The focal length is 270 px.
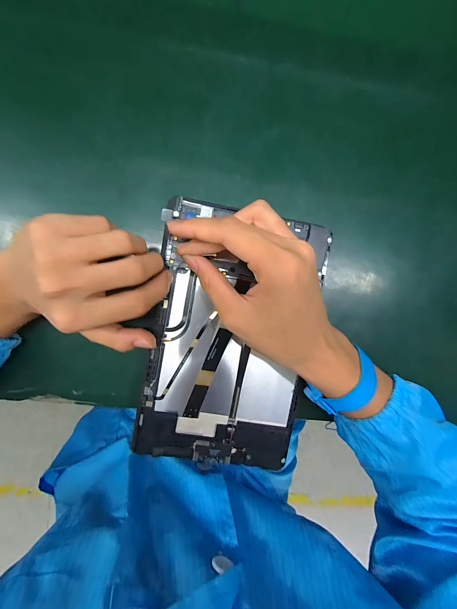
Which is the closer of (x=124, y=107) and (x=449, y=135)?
(x=124, y=107)

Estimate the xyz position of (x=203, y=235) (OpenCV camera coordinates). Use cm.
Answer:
(-1.7, -4.8, 19.0)

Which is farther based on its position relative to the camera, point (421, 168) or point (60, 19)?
point (421, 168)

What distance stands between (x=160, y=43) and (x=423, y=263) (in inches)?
13.33

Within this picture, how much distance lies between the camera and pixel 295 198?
0.280 metres

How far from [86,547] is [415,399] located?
0.300m

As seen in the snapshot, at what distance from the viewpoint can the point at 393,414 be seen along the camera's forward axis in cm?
23.1

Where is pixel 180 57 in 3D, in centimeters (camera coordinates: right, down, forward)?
(-4.4, -22.8, 25.2)

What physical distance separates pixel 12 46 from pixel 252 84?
21.2 centimetres

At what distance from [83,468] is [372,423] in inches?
14.13

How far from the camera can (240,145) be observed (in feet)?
0.885

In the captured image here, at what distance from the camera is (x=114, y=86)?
0.821ft

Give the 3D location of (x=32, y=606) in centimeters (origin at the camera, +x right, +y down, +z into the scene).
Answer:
(-12.4, 19.1, 17.3)

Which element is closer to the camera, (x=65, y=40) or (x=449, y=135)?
(x=65, y=40)

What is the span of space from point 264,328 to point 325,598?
218 mm

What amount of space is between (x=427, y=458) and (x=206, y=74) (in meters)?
0.391

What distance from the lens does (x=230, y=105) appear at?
10.30 inches

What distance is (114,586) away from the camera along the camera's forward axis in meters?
0.194

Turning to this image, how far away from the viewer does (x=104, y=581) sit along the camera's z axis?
0.195 meters

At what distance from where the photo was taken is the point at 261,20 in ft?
0.852

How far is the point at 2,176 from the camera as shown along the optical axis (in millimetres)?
252
